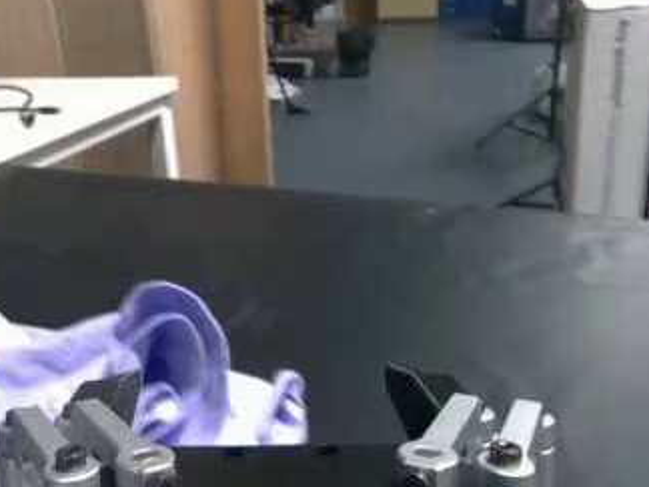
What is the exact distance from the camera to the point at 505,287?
1.566 ft

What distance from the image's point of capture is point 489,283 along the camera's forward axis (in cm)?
48.4

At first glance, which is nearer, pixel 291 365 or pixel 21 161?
pixel 291 365

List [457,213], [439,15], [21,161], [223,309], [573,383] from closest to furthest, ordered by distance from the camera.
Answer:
1. [573,383]
2. [223,309]
3. [457,213]
4. [21,161]
5. [439,15]

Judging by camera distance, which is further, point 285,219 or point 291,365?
point 285,219

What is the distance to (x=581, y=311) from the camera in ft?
1.465

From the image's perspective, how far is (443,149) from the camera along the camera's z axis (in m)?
3.255

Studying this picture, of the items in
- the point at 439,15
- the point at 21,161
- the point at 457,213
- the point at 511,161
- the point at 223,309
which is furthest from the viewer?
the point at 439,15

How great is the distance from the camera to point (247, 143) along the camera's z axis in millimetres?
2422

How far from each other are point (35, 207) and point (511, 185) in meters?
2.421

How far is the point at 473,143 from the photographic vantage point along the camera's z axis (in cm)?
332.2

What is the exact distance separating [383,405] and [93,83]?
1.134 meters

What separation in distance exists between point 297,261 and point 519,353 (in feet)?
0.604

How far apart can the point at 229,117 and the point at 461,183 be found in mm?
1034

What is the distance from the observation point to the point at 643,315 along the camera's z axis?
1.452 feet

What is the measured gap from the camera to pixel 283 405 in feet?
1.131

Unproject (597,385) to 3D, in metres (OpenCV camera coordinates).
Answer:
(0.146, 0.077, 0.381)

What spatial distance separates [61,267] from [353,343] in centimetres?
26.2

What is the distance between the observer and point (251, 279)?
498 millimetres

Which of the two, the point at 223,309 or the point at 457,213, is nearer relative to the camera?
the point at 223,309

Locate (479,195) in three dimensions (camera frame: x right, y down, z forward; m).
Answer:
(0.603, -0.193, 2.725)

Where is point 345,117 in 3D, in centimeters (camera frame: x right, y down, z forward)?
(10.8, -73.2, 386.0)

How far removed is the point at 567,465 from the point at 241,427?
15.5cm
